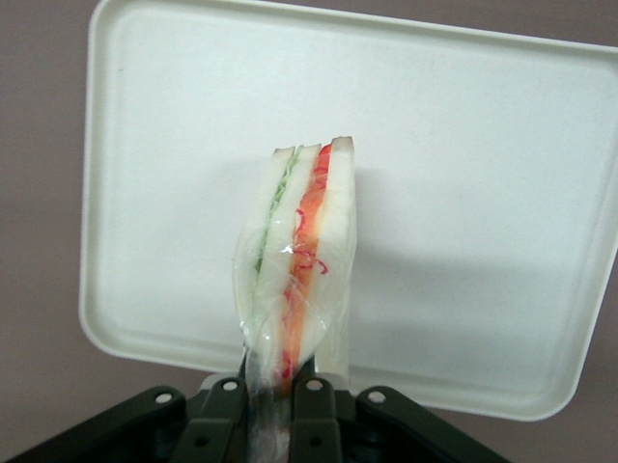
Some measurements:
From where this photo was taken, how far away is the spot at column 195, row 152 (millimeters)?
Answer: 275 mm.
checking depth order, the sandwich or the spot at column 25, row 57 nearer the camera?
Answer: The sandwich.
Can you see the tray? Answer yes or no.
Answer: Yes.
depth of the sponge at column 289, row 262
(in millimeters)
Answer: Not in view.
